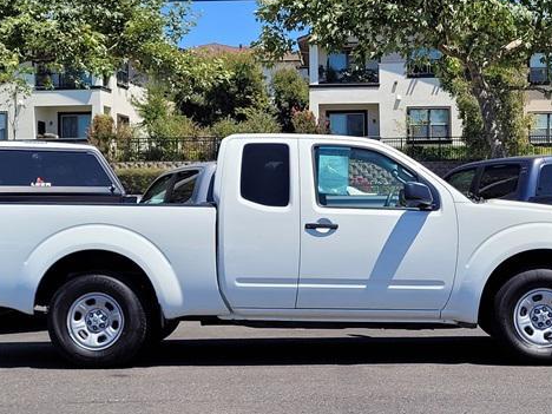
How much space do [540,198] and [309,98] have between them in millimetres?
31927

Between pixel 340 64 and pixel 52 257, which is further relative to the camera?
pixel 340 64

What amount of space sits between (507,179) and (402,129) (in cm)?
2895

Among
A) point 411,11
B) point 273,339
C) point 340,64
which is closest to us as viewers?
point 273,339

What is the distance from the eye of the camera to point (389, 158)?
23.6ft

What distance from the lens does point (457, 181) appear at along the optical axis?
11.7m

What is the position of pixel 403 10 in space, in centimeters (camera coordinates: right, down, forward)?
(294, -452, 1917)

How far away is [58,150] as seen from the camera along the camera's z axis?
32.7 ft

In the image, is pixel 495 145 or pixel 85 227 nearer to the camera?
pixel 85 227

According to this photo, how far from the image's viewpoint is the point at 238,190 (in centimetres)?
707

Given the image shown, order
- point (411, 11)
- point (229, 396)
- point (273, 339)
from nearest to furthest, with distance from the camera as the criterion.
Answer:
point (229, 396), point (273, 339), point (411, 11)

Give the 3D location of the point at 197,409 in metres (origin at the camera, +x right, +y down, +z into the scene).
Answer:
(-0.54, 1.40, 5.86)

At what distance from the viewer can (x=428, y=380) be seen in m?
6.75

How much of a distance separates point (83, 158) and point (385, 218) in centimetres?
467

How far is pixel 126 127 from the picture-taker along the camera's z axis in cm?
3505

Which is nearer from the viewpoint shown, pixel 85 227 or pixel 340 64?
pixel 85 227

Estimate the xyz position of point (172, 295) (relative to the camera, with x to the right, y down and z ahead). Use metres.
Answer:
(-0.85, 0.73, 6.98)

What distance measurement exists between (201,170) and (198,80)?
1867cm

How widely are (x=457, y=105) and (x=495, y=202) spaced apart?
29.5 m

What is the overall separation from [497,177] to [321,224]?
4.48 metres

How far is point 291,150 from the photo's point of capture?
7.16 metres

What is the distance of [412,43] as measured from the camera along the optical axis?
21041mm

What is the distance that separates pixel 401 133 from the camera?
3904cm
